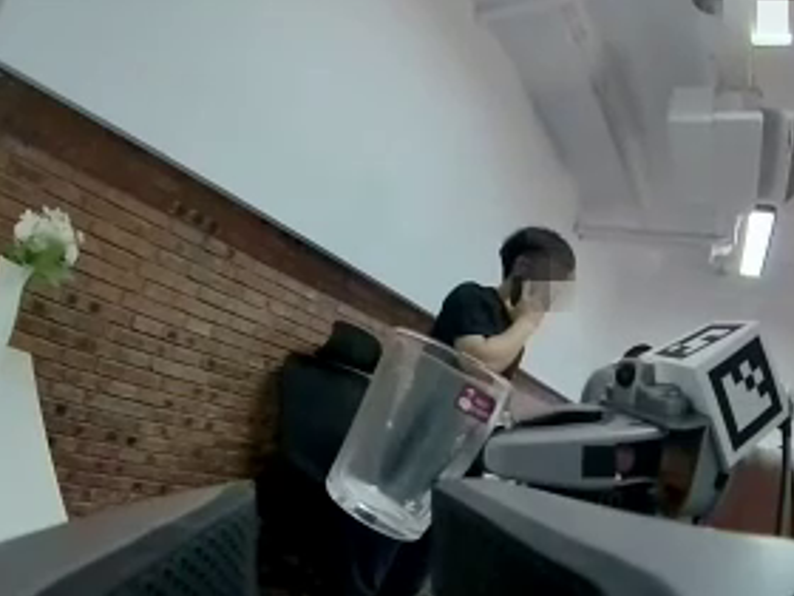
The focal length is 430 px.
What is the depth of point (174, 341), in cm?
146.5
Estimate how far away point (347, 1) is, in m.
1.631
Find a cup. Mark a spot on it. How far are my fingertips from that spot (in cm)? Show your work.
Where the fingertips would meet: pixel (376, 483), depth ≈ 11.0 cm
Cup: pixel (429, 412), depth ≈ 20.0 cm
Ahead = object depth − fingertip depth = 20.0 − 11.0 = 9.0 cm
Right of the fingertips ≈ 3.2 cm
Down from the fingertips ≈ 0.8 cm
Straight-line distance = √(ahead² + right² + down²) = √(9.0² + 3.2² + 0.8²) = 9.6 cm
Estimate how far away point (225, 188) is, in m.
1.379
